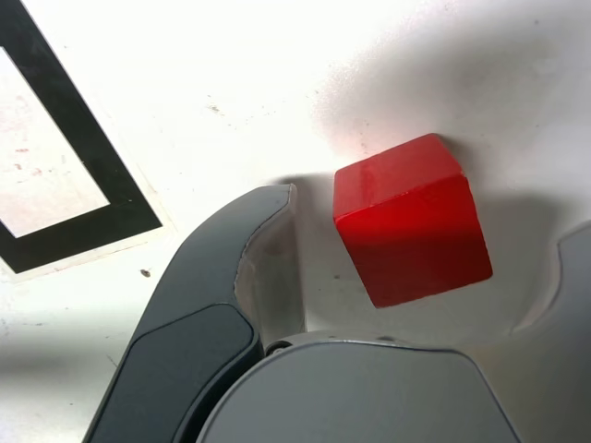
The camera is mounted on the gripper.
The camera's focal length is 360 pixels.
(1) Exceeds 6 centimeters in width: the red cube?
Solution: No
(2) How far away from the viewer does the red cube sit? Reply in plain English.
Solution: About 10.6 centimeters from the camera.
